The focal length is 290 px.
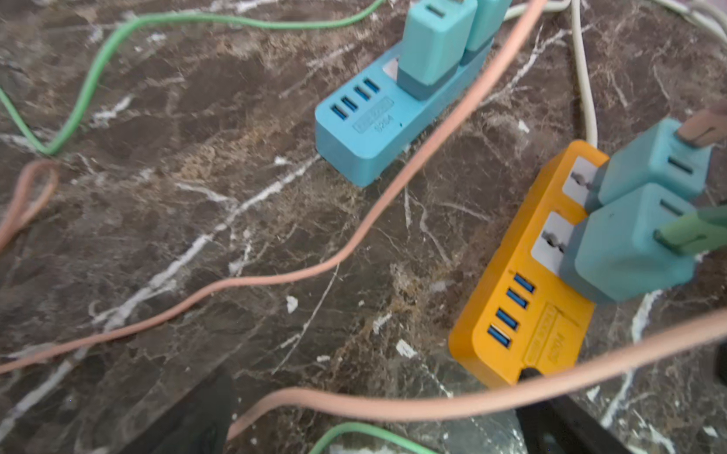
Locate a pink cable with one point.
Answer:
[373, 404]

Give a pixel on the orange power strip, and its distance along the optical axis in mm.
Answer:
(523, 318), 148 mm

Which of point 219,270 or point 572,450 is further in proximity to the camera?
point 219,270

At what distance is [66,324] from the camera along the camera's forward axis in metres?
0.158

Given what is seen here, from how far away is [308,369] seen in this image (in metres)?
0.159

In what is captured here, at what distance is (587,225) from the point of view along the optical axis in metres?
0.156

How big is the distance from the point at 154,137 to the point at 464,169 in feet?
0.704

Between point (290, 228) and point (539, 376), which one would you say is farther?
point (290, 228)

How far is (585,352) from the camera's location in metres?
0.175

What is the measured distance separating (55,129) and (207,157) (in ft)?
0.316

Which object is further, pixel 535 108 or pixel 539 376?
pixel 535 108

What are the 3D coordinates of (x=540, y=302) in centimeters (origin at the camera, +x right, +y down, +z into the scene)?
(9.3, 3.7, 15.2)

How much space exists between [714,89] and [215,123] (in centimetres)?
46.3

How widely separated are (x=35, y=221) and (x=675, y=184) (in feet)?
1.105

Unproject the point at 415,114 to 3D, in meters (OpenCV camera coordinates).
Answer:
(0.034, -0.069, 0.188)

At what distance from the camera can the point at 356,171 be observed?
0.611 feet

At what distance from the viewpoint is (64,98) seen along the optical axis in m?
0.204

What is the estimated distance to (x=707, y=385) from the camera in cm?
17.5

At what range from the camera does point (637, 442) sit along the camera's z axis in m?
0.161
